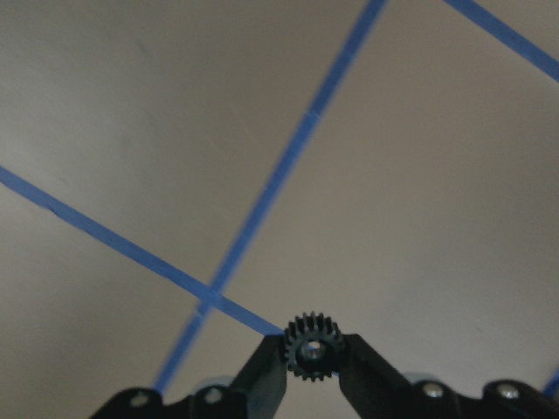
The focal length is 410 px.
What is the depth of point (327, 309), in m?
0.278
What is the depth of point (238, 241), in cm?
26.9
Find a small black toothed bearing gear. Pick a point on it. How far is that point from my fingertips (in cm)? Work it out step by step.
Where the fingertips would meet: pixel (311, 355), depth ≈ 16.0 cm
Small black toothed bearing gear: pixel (313, 338), depth ≈ 14.0 cm
Forward = object depth - fingertip depth = 14.0 - 16.0 = -2.0 cm
Right of the fingertips ≈ -0.1 cm
Down from the fingertips ≈ -1.3 cm
Total distance = sqrt(forward^2 + right^2 + down^2) = sqrt((-2.0)^2 + (-0.1)^2 + (-1.3)^2) = 2.4 cm
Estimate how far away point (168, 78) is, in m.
0.253
